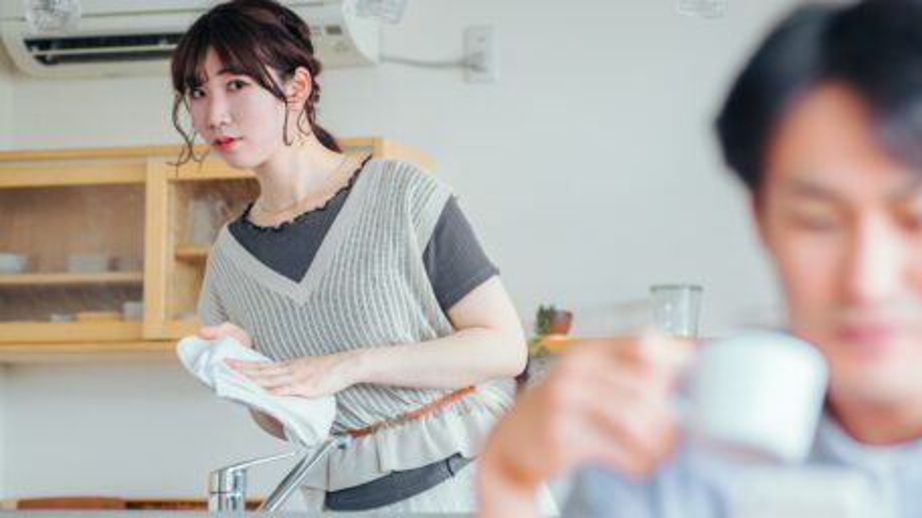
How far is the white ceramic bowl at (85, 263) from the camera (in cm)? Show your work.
Endpoints: (66, 262), (109, 262)
True span ≈ 12.9 cm
Apparent span = 109 − 66 = 43 px
Focal length ≈ 1550 px
Depth = focal length × true span / apparent span = 1550 × 12.9 / 43 = 465.0 cm
